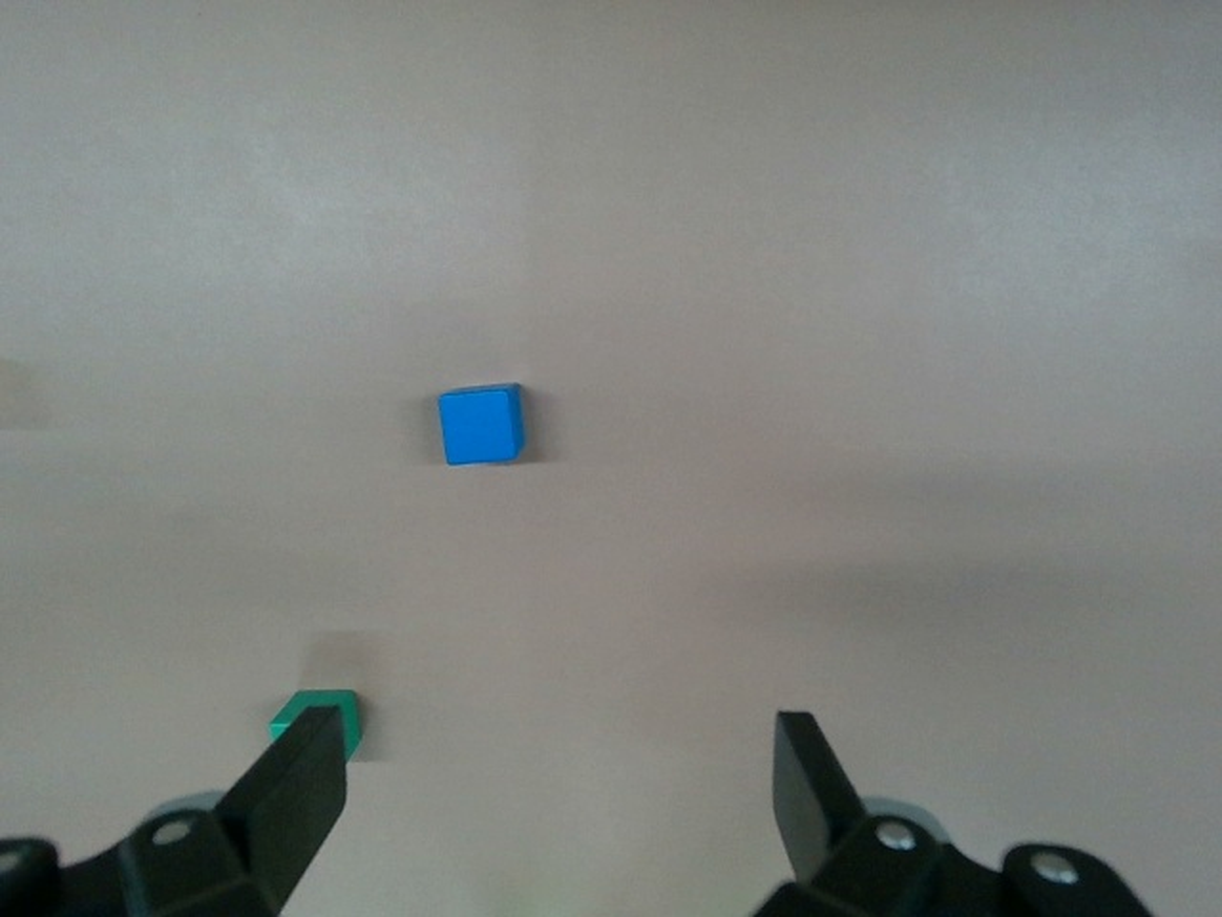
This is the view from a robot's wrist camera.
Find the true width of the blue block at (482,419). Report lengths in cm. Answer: 5.5cm
